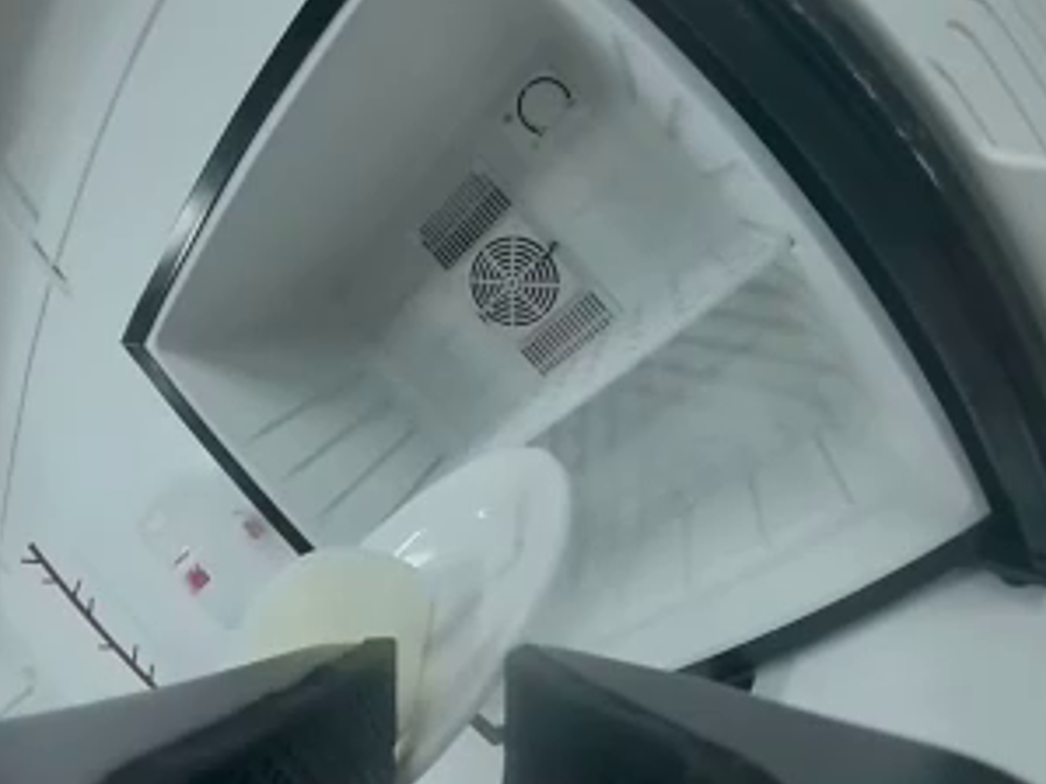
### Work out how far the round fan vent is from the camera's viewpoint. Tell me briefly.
The round fan vent is at a depth of 45.9 centimetres.

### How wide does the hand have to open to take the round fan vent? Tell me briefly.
Side to side, the width of the round fan vent is about 7.8 centimetres.

